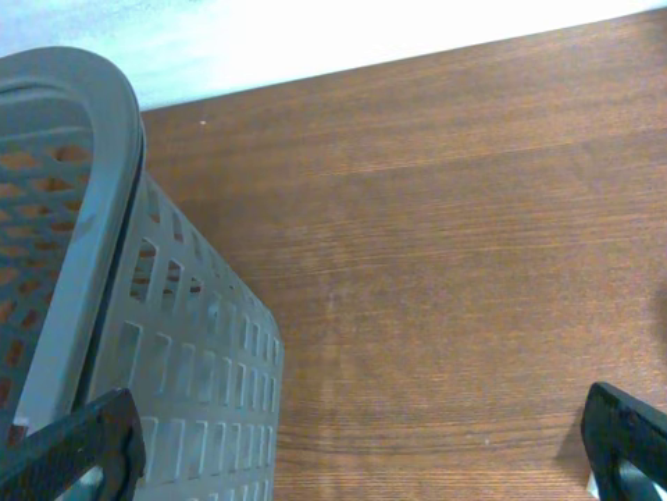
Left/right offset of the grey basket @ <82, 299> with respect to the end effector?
Best guess: 0.088 m to the left.
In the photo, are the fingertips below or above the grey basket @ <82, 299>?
The fingertips appear below the grey basket @ <82, 299> in the photo.
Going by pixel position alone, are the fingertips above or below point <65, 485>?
In the picture, the fingertips are above point <65, 485>.
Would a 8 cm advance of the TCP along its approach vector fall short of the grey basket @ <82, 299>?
no
